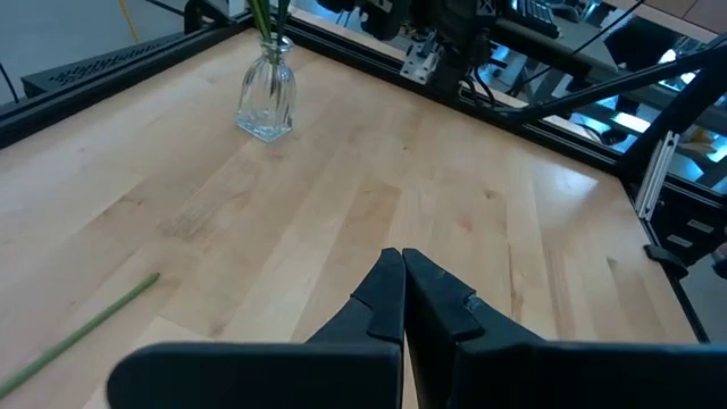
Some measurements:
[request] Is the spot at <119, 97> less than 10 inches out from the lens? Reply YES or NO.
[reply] NO
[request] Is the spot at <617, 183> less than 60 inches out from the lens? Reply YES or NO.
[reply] YES
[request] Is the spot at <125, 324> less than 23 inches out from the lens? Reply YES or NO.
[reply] YES
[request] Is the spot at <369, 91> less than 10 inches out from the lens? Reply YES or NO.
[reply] NO
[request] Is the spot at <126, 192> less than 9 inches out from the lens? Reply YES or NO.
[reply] NO
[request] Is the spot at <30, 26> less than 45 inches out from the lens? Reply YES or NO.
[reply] NO
